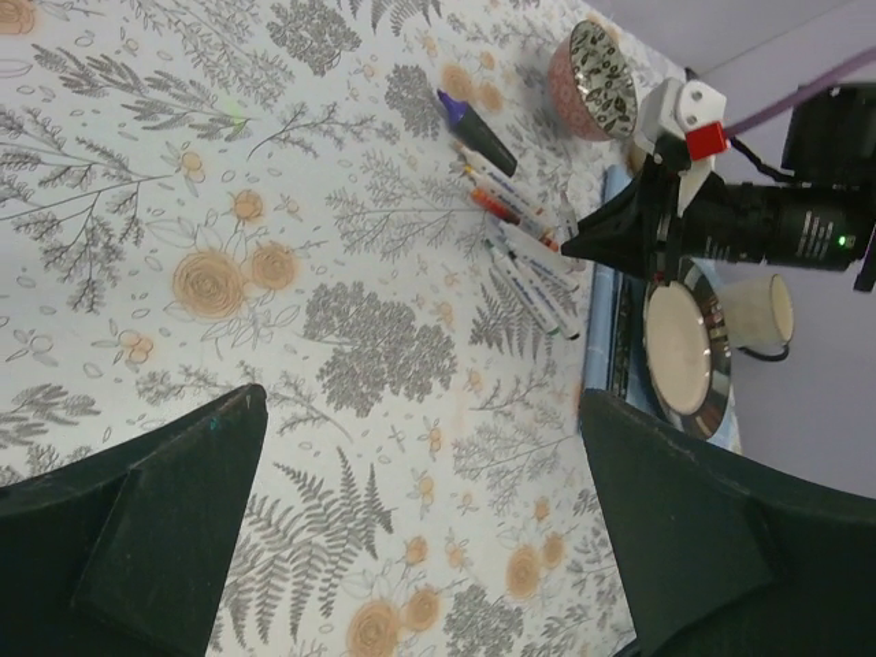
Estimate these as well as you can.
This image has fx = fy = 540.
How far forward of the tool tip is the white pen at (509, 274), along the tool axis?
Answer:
approx. 25.2 centimeters
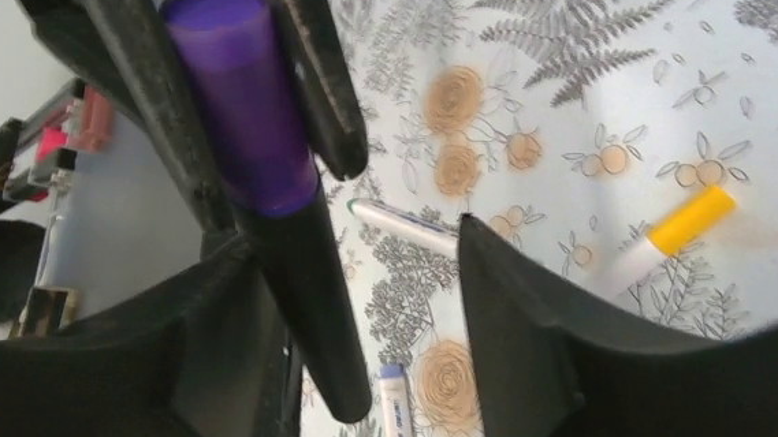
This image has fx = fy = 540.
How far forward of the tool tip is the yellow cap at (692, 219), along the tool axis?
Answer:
approx. 2.7 centimeters
